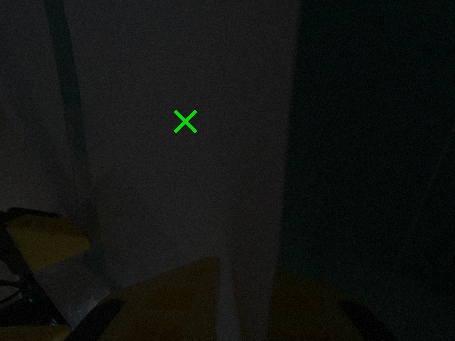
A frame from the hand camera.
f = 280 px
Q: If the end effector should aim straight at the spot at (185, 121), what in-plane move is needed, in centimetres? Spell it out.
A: two centimetres to the left, three centimetres up
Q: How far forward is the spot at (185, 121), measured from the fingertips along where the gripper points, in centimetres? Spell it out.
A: six centimetres
